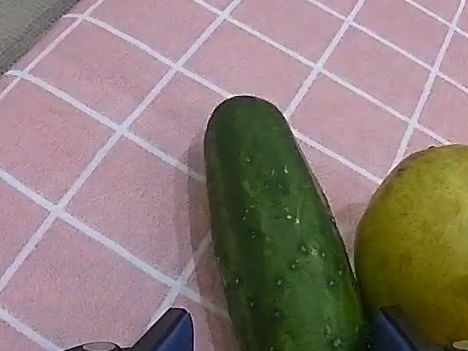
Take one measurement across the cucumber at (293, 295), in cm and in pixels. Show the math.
Actual size ~ 3.7 cm
Edges: (228, 310), (354, 282)
Apparent size = sqrt((354 - 228)**2 + (310 - 282)**2) = 129 px
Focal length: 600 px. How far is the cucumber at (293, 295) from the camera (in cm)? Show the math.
Depth = focal length * actual size / apparent size = 600 * 3.7 / 129 = 17.2 cm
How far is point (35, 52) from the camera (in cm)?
21.9
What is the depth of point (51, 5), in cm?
24.1
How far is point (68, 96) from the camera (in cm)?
21.1
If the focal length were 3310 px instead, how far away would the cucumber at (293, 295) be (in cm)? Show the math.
Depth = focal length * actual size / apparent size = 3310 * 3.7 / 129 = 94.9 cm
